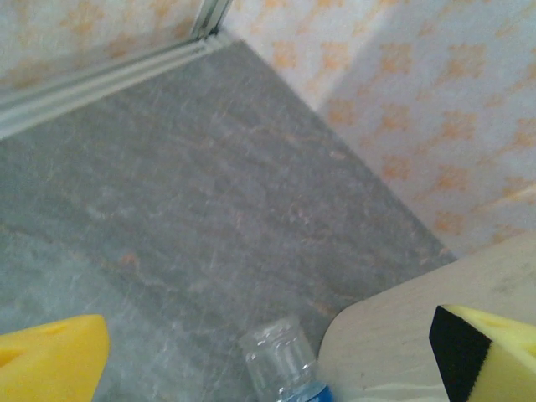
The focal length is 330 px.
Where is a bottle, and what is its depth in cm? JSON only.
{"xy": [278, 353], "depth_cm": 36.0}
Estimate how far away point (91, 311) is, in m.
0.292
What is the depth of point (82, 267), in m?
0.305
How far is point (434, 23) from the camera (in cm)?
45.0
